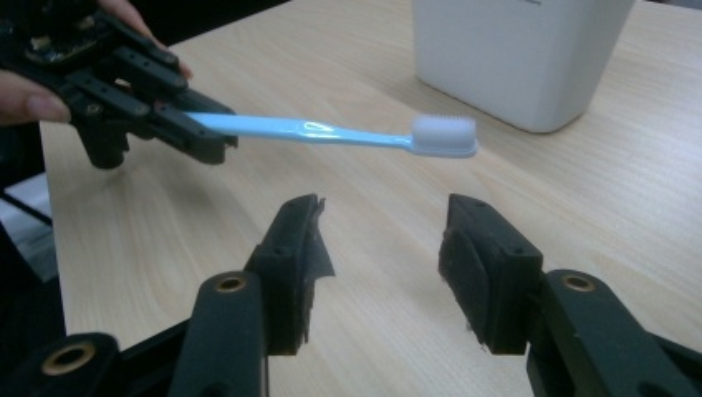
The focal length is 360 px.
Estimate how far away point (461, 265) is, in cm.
8.9
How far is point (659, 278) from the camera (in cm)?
17.8
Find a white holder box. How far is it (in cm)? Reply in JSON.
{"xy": [512, 53], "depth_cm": 23.5}
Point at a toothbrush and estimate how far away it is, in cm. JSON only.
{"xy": [442, 138], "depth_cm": 15.0}
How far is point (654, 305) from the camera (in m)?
0.170
